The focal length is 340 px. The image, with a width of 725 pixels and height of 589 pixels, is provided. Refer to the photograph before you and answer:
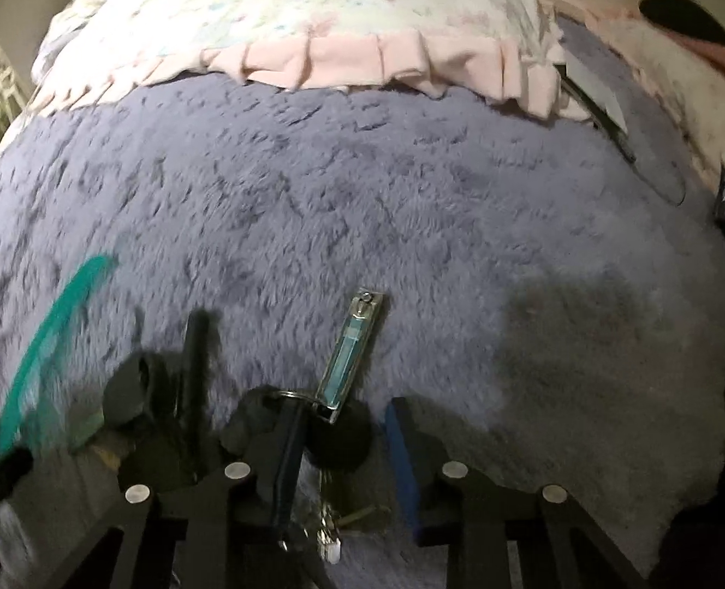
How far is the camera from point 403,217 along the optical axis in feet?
0.48

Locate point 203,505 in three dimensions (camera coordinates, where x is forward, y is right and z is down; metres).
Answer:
(0.057, -0.035, 0.046)

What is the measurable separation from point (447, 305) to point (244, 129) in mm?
156

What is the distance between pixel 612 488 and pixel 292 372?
14.6 centimetres

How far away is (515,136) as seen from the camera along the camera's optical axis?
0.17 meters

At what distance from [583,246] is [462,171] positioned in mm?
71

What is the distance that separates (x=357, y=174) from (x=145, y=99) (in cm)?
22.6

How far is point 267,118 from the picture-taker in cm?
18.2

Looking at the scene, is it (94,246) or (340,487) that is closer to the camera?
(340,487)

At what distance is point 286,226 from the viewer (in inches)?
5.74

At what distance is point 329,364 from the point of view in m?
0.12

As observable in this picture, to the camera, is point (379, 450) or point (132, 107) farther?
point (132, 107)

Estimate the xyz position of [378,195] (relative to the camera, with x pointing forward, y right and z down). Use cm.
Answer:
(15.1, 0.8, -4.6)

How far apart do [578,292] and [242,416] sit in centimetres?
15.0

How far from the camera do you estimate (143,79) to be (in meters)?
0.22

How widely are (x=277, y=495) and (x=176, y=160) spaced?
19.0 cm

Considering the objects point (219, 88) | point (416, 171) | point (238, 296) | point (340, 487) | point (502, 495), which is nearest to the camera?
point (502, 495)

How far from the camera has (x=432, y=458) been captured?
82mm

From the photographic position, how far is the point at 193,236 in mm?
146

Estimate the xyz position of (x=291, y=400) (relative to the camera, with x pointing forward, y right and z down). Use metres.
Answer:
(0.110, -0.024, 0.036)

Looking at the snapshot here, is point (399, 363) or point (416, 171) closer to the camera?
point (399, 363)

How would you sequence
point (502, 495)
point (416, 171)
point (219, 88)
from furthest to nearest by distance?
point (219, 88) → point (416, 171) → point (502, 495)

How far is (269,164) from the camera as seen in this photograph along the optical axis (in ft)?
0.54
